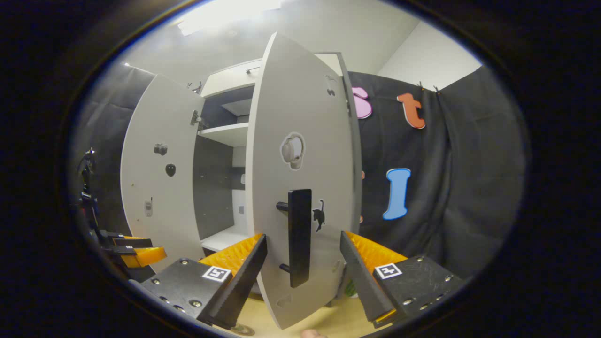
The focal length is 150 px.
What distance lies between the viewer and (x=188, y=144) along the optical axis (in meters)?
0.382

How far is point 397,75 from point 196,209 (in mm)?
2219

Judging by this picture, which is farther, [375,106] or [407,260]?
[375,106]

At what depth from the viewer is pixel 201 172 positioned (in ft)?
1.529

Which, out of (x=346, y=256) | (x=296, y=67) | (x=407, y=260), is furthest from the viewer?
(x=296, y=67)

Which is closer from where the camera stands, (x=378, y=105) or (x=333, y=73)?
(x=333, y=73)

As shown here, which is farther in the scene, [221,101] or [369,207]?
[369,207]

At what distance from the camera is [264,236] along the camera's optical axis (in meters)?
0.142

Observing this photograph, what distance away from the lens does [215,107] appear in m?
0.487

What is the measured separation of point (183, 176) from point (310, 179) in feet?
1.323

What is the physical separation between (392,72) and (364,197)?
1.843m

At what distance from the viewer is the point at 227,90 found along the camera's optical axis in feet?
1.326

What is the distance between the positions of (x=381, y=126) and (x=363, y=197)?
44.0 centimetres

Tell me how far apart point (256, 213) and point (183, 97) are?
48.1 centimetres

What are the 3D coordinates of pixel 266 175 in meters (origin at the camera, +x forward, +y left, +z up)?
(0.158, 0.036, -0.004)

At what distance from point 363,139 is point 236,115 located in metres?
0.652

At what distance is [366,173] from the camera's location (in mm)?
724

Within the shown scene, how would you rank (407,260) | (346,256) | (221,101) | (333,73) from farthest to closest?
1. (221,101)
2. (333,73)
3. (346,256)
4. (407,260)

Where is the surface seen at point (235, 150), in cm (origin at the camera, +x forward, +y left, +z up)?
(67.3, 31.6, 12.0)

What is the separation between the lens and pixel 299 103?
0.204 meters

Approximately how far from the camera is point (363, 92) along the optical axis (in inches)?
27.63

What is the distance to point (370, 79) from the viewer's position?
2.318 ft

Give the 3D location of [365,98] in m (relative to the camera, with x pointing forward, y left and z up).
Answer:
(0.699, -0.364, 0.471)
